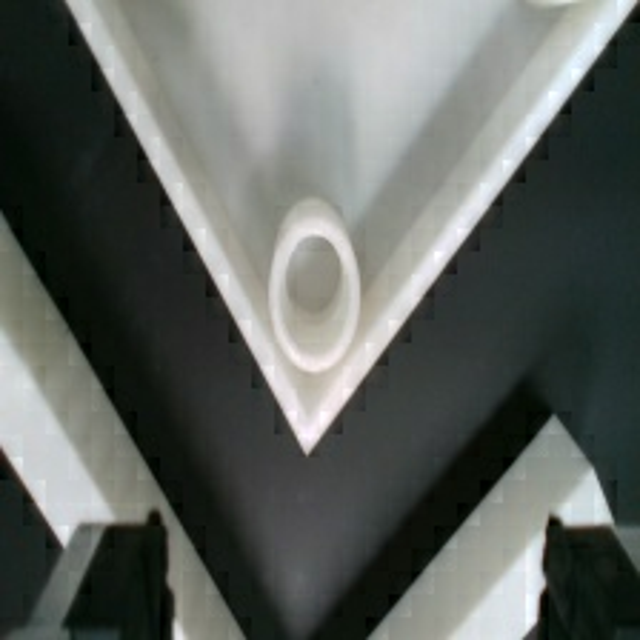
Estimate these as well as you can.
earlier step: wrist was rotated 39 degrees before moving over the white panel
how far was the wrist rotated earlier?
39 degrees
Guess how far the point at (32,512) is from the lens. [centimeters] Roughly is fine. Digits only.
20
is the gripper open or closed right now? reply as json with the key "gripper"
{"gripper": "open"}
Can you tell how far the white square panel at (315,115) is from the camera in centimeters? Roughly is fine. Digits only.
17
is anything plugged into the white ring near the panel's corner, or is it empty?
it's empty
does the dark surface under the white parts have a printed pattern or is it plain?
it's plain and dark, with no printed pattern.
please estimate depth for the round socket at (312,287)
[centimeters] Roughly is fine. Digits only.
19
